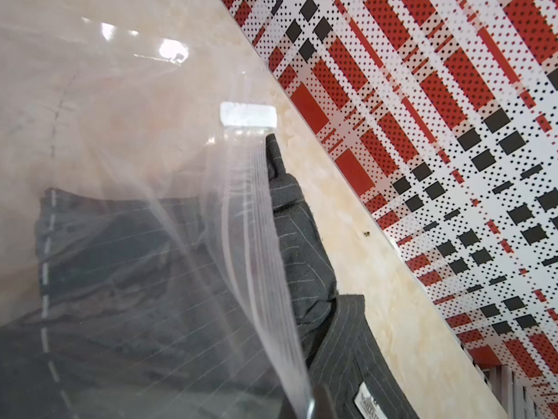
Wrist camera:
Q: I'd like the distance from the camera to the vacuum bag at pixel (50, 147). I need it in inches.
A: 7.7
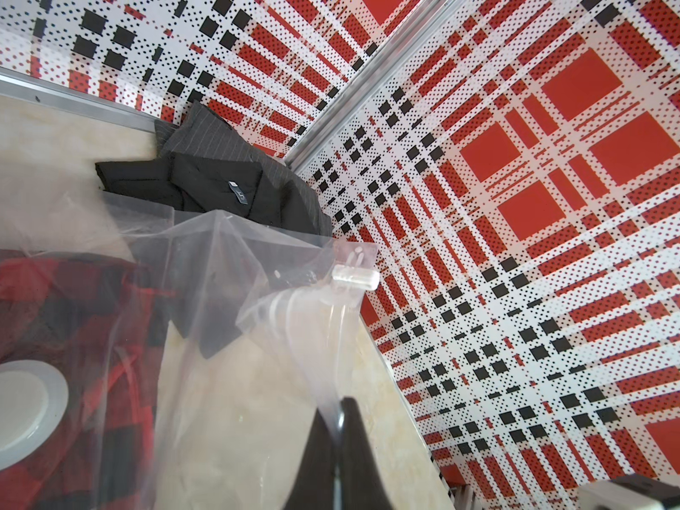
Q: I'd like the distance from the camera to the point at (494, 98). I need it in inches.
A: 19.2
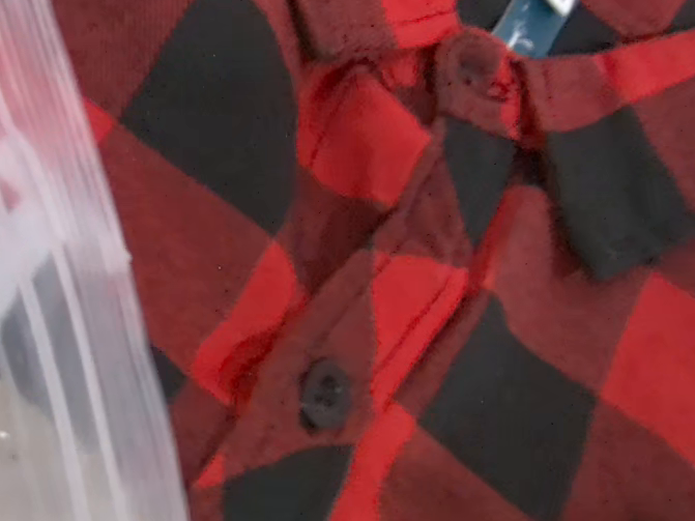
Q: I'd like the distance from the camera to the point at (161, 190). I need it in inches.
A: 5.9
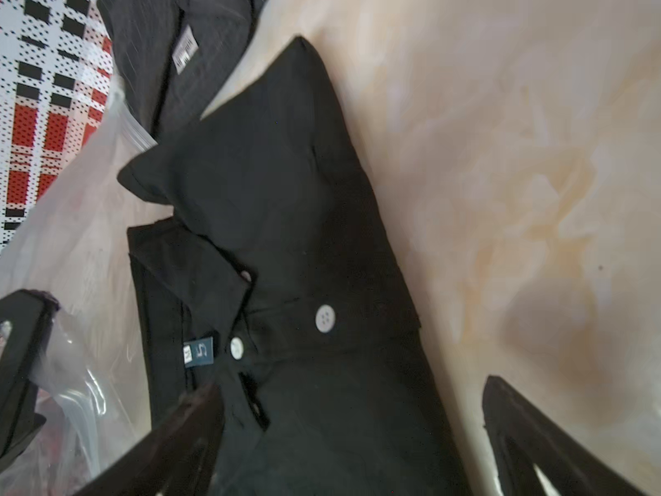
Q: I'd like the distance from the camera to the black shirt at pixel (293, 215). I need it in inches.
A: 5.8
